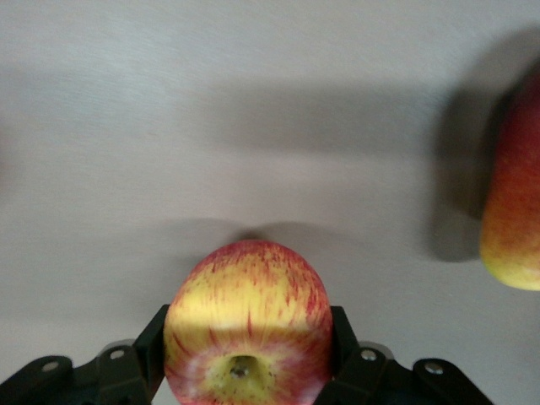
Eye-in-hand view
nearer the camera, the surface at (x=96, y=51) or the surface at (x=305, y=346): the surface at (x=305, y=346)
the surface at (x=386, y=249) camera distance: 18.8 cm
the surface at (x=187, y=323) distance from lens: 11.5 cm
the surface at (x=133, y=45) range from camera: 15.2 cm
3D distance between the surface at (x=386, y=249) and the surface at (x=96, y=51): 18.1 cm
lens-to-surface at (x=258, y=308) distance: 11.3 cm
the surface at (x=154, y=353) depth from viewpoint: 12.2 cm
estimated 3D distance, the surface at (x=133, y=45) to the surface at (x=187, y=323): 12.7 cm
